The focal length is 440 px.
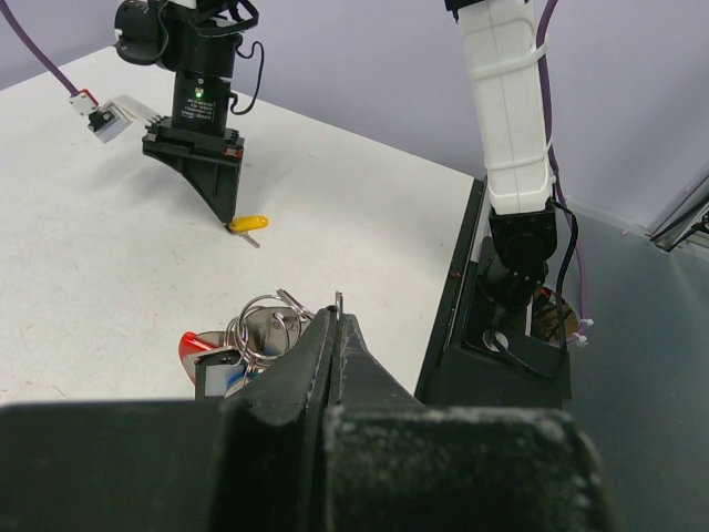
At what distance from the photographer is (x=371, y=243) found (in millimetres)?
565

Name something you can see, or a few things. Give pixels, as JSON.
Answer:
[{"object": "keyring", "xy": [261, 324]}]

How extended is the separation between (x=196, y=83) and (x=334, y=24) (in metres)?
0.347

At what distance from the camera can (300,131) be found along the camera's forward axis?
713 mm

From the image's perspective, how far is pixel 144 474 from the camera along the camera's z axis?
0.031 metres

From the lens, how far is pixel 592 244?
2.151ft

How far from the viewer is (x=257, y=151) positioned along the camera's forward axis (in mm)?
654

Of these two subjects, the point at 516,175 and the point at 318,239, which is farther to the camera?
the point at 318,239

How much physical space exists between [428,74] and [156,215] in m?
0.460

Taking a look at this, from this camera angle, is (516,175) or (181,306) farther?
(181,306)

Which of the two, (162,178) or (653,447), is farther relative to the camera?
(162,178)

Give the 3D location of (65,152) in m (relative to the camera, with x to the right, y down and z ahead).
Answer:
(-0.379, -0.157, 0.570)

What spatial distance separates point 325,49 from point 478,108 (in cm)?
42.5

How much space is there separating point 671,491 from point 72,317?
0.597 m

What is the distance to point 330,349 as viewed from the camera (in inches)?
4.20

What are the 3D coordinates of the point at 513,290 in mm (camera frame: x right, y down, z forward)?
(184, 23, 496)

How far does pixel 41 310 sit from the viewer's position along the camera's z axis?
0.412 meters

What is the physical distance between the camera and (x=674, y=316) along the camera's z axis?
583 mm
